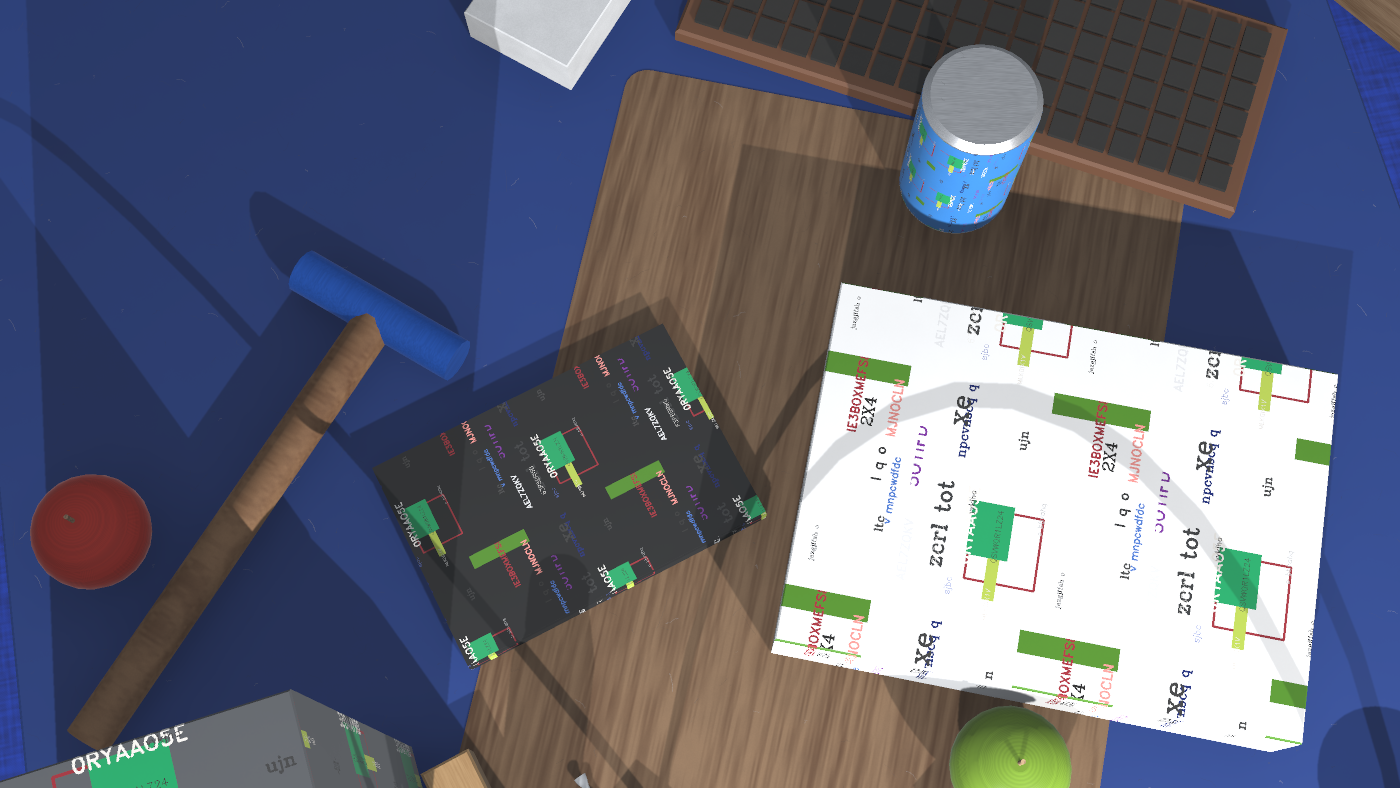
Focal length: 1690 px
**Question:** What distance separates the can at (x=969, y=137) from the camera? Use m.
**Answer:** 0.91 m.

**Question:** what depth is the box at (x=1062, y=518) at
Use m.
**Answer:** 0.92 m.

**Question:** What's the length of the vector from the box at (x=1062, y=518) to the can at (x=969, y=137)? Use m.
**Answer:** 0.21 m.

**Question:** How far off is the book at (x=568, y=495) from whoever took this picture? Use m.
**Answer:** 0.97 m.

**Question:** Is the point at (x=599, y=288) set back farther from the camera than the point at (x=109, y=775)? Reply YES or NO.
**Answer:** YES.

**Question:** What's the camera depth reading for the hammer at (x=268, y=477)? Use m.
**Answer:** 0.96 m.

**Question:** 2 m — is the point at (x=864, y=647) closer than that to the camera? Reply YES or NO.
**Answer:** YES.

